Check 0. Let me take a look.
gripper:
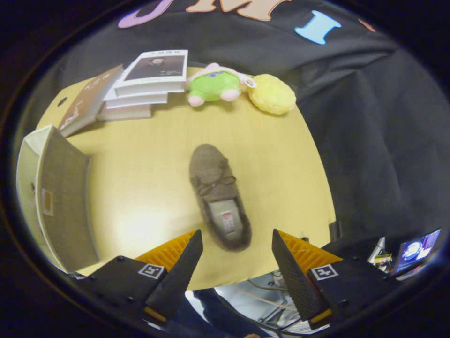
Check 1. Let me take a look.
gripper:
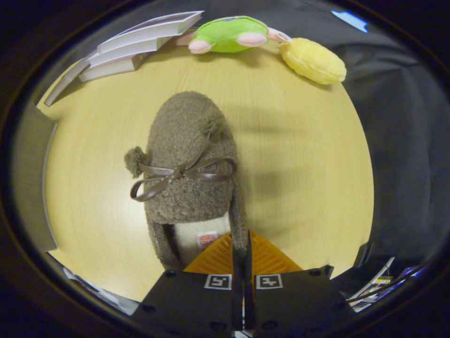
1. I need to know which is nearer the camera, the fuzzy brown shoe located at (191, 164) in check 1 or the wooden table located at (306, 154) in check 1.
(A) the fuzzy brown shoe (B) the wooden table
A
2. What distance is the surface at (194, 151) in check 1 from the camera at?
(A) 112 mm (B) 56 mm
A
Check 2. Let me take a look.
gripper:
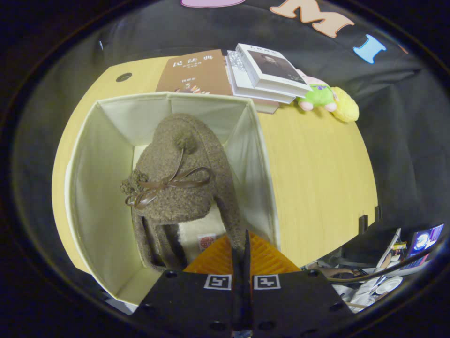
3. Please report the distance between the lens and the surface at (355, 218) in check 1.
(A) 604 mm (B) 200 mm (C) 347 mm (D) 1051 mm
B
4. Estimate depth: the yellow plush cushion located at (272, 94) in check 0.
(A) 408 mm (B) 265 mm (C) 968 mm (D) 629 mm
A
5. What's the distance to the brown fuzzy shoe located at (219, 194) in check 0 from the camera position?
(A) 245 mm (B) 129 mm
A
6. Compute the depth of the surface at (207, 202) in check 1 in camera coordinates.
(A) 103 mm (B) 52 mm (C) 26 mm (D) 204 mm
A
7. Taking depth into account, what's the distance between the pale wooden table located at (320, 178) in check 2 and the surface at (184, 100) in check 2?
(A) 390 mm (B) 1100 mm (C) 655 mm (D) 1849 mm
A
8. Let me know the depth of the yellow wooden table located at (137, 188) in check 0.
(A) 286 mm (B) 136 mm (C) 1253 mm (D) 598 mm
A
